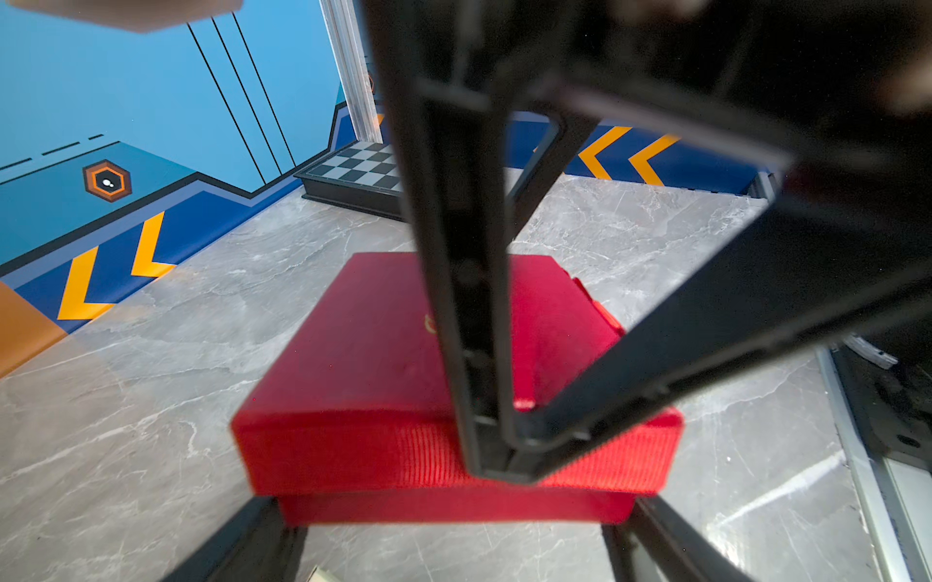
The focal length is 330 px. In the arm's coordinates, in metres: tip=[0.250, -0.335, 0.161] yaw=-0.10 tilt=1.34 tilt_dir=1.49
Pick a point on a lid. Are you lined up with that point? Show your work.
Lid: pixel (373, 342)
Where the gripper would land, going straight down: (456, 469)
Offset right in the picture ~ -0.017 m
Offset up in the picture ~ 0.011 m
Picture right, in the arm's axes = (cos(yaw), sin(yaw)) = (cos(-0.10), sin(-0.10)) = (0.995, -0.100)
Picture up, in the arm's axes = (-sin(yaw), cos(yaw)) = (0.100, 0.995)
Move = offset right * picture right + offset up * picture up = -0.017 * (0.995, -0.100) + 0.011 * (0.100, 0.995) = (-0.016, 0.013) m
Target = tip + move = (0.250, -0.335) + (-0.016, 0.013) = (0.234, -0.322) m
Distance to move = sqrt((-0.016)**2 + 0.013**2) = 0.021 m
Lined up (within 0.02 m)? 0.021 >= 0.02, so no
